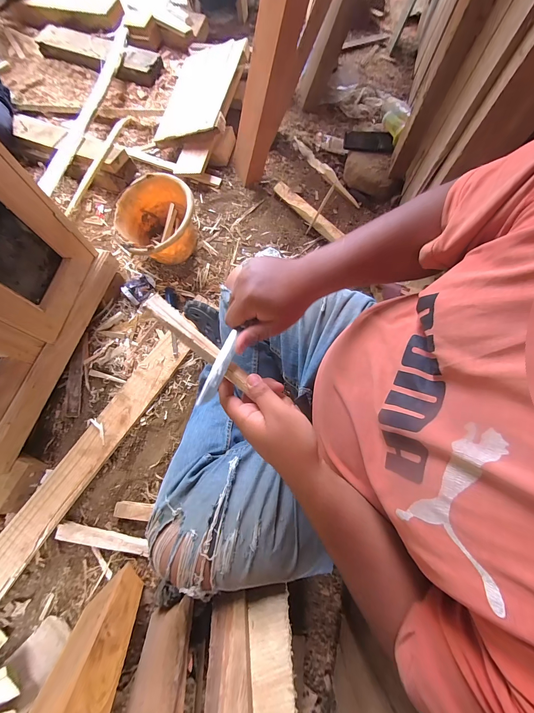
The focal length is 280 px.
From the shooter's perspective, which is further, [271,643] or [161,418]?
[161,418]

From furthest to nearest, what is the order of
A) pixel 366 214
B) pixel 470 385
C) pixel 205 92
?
pixel 205 92 → pixel 366 214 → pixel 470 385

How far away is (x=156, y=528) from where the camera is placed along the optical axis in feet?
1.452

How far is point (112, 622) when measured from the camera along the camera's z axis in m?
0.491

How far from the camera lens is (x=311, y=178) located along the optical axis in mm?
962

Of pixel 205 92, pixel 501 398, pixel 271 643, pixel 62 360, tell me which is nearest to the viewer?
pixel 501 398

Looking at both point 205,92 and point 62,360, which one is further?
point 205,92

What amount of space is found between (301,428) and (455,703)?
23.3 cm

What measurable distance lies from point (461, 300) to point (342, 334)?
0.192m

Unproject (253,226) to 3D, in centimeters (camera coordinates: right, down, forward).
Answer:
(-4.5, -44.8, 95.6)

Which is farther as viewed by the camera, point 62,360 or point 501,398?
point 62,360

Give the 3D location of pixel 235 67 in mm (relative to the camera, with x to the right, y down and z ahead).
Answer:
(-122, -1097, 1050)

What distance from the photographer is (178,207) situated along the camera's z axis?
900 millimetres

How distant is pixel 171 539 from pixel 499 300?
1.669 feet

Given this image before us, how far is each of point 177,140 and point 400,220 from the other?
100.8 centimetres

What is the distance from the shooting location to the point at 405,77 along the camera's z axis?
1.075 m

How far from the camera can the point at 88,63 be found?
117.0cm

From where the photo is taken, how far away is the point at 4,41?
50.58 inches

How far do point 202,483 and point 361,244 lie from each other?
17.34 inches

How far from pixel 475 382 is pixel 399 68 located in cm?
151.0

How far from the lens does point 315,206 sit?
3.079 feet

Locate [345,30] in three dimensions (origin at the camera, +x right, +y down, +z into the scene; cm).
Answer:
(30.3, -124.9, 105.9)

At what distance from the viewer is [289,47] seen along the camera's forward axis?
0.921m
